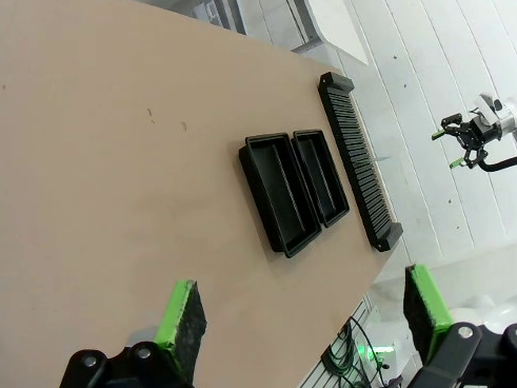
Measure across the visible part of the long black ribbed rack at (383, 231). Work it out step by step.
Physical size: about 47.9 cm
Edge pixels: (331, 73), (390, 248)
Size in the image = sqrt((390 - 331)^2 + (248 - 73)^2) = 185 px
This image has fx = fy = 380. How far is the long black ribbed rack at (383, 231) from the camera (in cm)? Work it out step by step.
Depth = focal length * physical size / size in the image = 380 * 47.9 / 185 = 98.4 cm
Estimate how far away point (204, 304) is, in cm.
40.7
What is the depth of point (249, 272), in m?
0.50
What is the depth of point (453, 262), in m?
2.04
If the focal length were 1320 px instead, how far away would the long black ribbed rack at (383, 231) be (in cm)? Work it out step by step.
Depth = focal length * physical size / size in the image = 1320 * 47.9 / 185 = 341.8 cm
